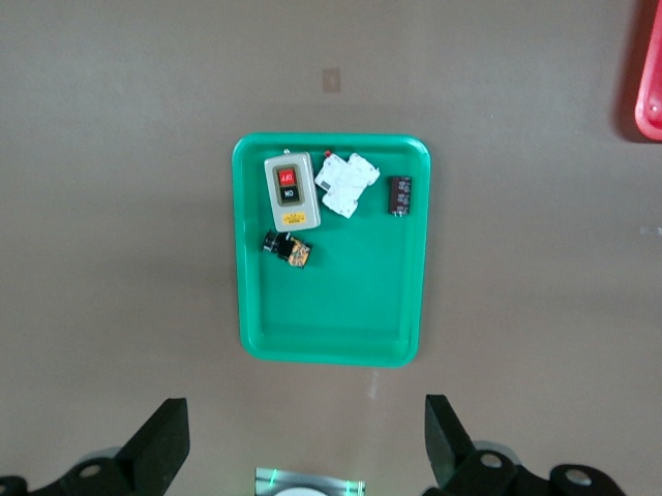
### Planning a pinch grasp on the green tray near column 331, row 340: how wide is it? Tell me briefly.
For the green tray near column 331, row 340, the width is 26.4 cm.

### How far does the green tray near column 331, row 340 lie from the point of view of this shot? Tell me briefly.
From the lens, the green tray near column 331, row 340 is about 62.0 cm away.

